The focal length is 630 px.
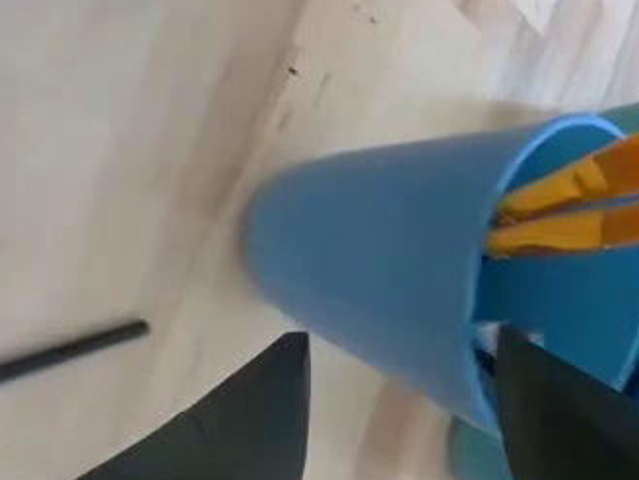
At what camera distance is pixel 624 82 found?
38.5 cm

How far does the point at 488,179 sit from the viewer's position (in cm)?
13.7

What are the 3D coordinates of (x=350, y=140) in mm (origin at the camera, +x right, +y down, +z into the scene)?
(13, -41, 264)

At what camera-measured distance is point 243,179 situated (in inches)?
9.29

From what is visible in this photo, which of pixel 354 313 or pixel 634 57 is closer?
pixel 354 313

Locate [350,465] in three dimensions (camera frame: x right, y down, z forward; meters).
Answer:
(0.015, 0.104, 0.284)

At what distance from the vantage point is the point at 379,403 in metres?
0.291

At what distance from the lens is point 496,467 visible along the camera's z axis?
289 mm

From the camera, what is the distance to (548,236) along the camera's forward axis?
112mm

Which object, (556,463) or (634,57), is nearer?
(556,463)

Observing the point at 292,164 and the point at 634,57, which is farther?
the point at 634,57

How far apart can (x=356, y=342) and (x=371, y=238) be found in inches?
1.36

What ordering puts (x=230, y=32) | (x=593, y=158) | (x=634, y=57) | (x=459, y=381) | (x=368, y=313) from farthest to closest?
(x=634, y=57), (x=230, y=32), (x=368, y=313), (x=459, y=381), (x=593, y=158)

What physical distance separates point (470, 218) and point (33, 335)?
0.141m

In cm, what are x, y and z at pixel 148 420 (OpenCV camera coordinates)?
(-6.0, 6.4, 22.4)

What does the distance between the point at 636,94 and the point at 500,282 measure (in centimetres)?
25.4

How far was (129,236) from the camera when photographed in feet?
0.700

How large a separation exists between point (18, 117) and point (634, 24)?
35.7cm

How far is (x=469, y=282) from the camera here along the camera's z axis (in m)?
0.132

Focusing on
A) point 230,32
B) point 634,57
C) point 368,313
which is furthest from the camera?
point 634,57

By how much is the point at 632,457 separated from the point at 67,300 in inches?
7.09

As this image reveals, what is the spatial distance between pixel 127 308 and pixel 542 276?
139 mm

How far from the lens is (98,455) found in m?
0.214
